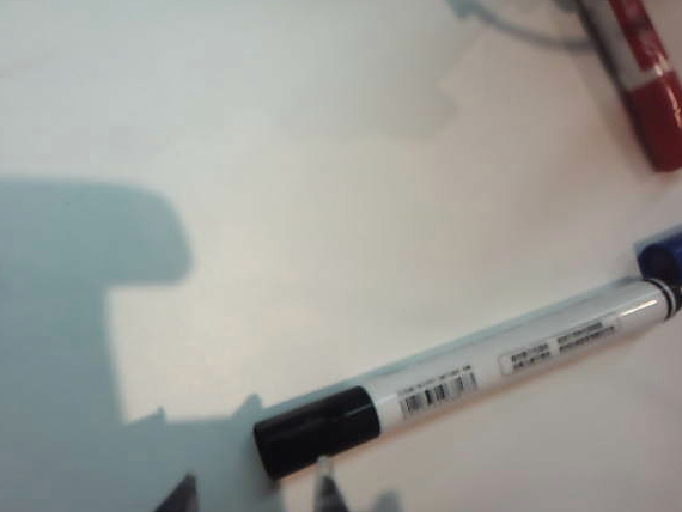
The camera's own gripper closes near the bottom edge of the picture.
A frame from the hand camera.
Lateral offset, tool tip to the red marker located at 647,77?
122 mm right.
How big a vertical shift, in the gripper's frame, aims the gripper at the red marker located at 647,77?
50 mm up.
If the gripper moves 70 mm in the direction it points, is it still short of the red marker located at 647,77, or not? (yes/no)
Yes.
